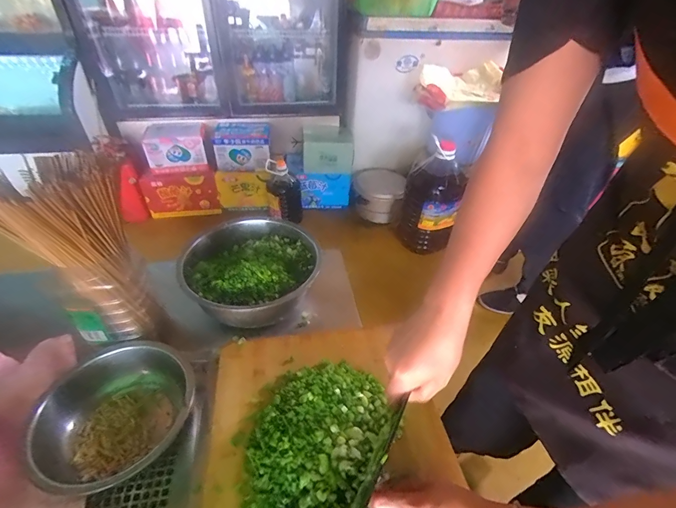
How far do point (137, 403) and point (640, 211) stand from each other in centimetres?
68.7

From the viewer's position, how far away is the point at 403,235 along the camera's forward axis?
1683 mm

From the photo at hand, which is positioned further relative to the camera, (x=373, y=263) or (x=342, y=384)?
(x=373, y=263)

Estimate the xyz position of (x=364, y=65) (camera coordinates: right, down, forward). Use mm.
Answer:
(131, -914, 1611)

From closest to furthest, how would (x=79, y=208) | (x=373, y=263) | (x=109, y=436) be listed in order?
(x=79, y=208)
(x=109, y=436)
(x=373, y=263)

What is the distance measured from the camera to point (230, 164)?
1705 mm

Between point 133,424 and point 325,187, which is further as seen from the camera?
point 325,187

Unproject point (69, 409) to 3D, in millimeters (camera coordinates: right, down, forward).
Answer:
(-351, 203, 434)

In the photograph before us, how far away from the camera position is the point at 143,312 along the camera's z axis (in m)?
0.496

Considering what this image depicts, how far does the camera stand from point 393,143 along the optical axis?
1799mm

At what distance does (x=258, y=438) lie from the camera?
390mm

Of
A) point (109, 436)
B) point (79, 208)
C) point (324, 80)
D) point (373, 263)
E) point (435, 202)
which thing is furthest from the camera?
point (324, 80)

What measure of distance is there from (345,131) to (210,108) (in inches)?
31.10

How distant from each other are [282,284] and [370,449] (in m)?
0.274

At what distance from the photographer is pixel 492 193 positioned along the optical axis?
357 millimetres

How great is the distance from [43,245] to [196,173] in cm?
136.0

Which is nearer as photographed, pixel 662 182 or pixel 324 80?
pixel 662 182

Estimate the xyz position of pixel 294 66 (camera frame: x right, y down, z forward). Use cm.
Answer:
(-25.3, -108.5, 192.3)

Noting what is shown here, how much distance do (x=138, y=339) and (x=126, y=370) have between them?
4.6cm

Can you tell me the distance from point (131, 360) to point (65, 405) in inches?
3.42

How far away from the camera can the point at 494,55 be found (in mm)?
1630

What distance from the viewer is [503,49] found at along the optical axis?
5.367 ft

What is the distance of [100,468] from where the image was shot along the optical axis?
1.356ft
